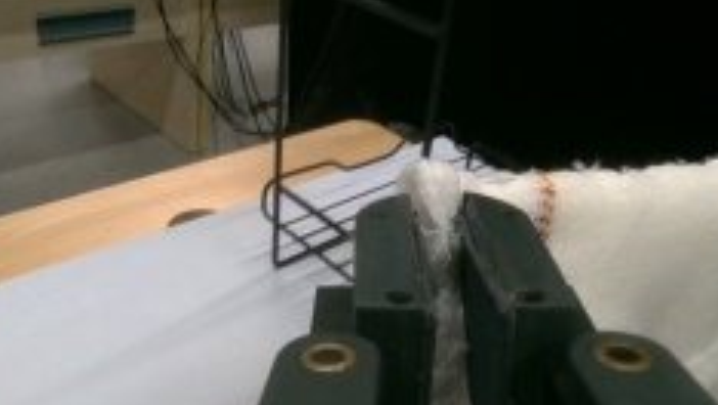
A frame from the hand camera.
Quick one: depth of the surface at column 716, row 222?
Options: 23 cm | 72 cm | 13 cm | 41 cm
13 cm
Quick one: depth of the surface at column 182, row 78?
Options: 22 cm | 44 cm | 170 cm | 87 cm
170 cm
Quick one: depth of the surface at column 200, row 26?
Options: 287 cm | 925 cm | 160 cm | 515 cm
160 cm
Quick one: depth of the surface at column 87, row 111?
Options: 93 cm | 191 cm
191 cm
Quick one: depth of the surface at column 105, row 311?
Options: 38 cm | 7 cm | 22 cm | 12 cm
38 cm
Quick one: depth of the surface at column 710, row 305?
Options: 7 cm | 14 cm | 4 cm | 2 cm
14 cm
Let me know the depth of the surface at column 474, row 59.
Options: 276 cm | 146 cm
146 cm
